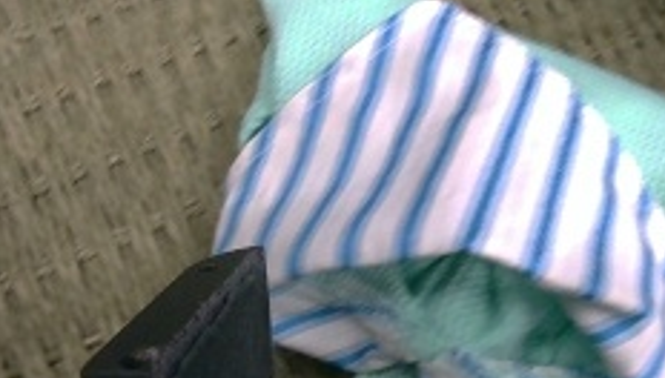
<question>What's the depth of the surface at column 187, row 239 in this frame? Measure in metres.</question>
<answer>I'd say 0.19 metres.</answer>
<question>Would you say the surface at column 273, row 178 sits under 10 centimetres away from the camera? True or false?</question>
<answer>false</answer>
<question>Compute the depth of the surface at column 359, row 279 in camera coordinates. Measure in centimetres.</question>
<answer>Maybe 16 centimetres.</answer>
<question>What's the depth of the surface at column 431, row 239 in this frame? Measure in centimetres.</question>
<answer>The camera is 14 centimetres from the surface at column 431, row 239.</answer>
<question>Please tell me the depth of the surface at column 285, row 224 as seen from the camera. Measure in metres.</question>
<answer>It's about 0.16 metres away.</answer>
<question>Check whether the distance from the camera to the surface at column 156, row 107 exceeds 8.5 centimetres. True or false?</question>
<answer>true</answer>
